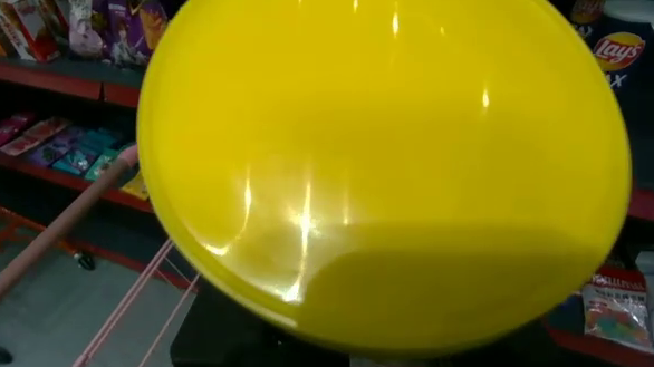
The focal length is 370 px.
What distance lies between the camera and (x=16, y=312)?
153.1 centimetres

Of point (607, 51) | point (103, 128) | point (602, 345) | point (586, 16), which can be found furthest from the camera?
point (103, 128)

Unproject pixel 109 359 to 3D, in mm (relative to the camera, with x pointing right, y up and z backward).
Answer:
(-821, -668, -1354)

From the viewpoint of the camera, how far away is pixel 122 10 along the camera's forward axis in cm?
81.7

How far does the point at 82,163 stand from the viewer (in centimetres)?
125.6

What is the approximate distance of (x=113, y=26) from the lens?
33.27 inches

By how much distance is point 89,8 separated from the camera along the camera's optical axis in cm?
86.1

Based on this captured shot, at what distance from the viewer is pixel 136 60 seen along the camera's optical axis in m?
0.84

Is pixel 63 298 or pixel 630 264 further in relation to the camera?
pixel 63 298

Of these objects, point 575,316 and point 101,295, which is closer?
point 575,316

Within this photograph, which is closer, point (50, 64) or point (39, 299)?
point (50, 64)

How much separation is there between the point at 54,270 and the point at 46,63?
3.681 ft

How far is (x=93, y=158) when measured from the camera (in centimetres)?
126.9

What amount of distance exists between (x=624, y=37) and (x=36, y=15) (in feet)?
4.04

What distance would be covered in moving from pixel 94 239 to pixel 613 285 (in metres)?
1.73

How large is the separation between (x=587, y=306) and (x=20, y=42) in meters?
1.52

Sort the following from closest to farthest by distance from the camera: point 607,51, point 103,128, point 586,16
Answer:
point 607,51 < point 586,16 < point 103,128

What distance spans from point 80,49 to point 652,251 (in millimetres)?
1450

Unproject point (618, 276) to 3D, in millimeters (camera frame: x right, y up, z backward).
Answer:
(653, -208, -832)

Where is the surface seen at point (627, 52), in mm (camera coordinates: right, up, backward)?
(379, 164, -472)

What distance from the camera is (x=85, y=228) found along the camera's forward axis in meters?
1.52

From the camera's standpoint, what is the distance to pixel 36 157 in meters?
1.29

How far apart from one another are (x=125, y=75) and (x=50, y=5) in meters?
0.30
